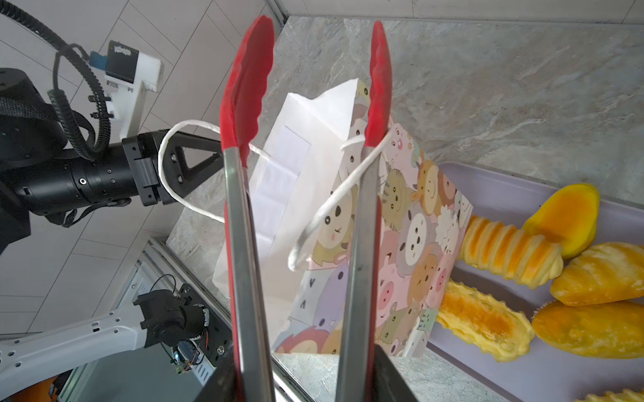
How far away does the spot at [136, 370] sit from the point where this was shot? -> ~61 centimeters
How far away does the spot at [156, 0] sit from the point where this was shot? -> ~57 centimeters
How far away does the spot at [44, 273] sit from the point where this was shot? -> ~57 centimeters
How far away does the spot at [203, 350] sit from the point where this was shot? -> ~54 centimeters
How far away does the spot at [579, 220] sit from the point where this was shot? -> ~35 centimeters
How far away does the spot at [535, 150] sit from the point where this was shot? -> ~43 centimeters
